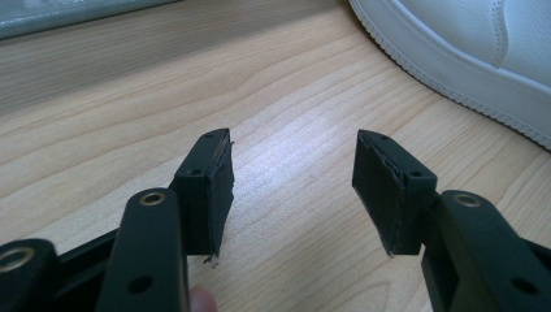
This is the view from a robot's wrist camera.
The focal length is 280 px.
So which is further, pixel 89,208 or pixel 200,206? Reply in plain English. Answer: Pixel 89,208 is the more distant one.
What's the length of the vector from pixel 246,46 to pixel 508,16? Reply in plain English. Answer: About 15.4 centimetres apart.
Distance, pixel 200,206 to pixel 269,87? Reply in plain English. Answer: I get 10.3 centimetres.
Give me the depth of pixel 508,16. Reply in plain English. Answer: Looks like 16.2 centimetres.
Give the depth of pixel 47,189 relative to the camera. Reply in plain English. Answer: Its depth is about 11.2 centimetres.
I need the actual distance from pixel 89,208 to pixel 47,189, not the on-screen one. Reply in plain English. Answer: They're about 1.9 centimetres apart.
